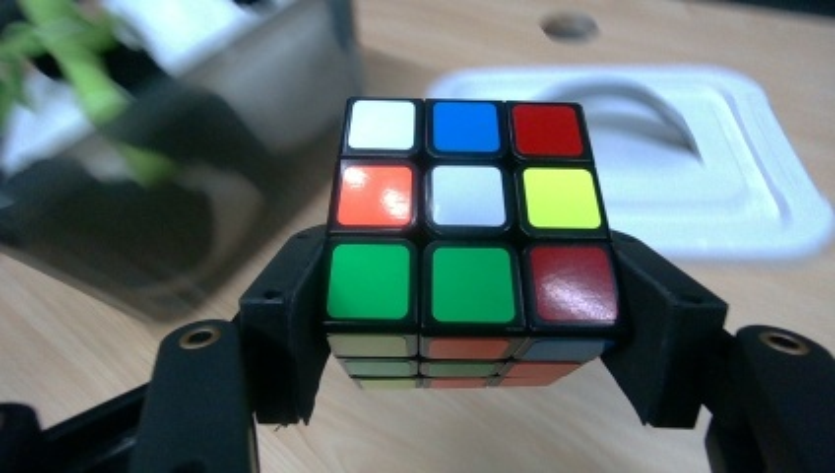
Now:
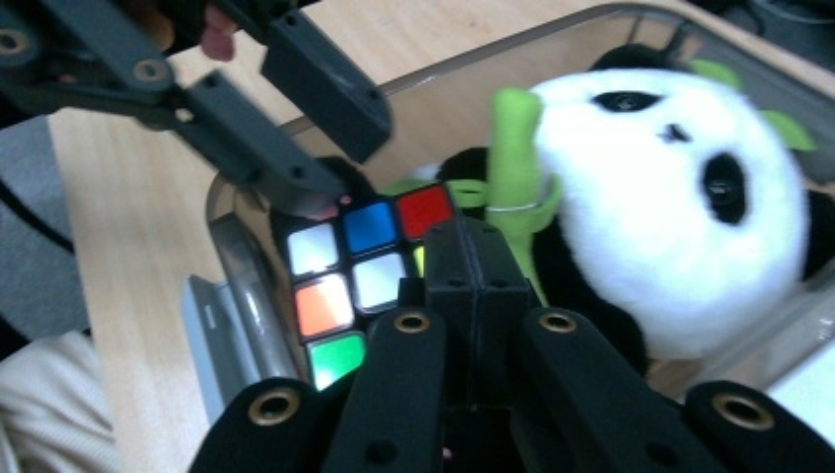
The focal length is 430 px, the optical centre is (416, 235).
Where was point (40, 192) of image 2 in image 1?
out of view
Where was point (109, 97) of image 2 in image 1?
moved
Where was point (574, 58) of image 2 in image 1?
out of view
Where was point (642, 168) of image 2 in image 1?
out of view
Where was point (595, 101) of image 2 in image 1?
out of view
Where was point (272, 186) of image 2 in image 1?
moved
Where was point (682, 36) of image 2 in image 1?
out of view
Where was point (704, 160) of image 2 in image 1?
out of view
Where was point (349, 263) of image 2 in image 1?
moved
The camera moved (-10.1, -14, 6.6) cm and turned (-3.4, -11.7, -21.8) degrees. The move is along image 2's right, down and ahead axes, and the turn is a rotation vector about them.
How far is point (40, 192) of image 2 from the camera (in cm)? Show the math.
In image 1: out of view, so can't triangulate
Estimated depth ≈ 112.1 cm
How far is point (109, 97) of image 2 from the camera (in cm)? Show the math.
In image 1: it moved, so can't triangulate
Estimated depth ≈ 8.9 cm
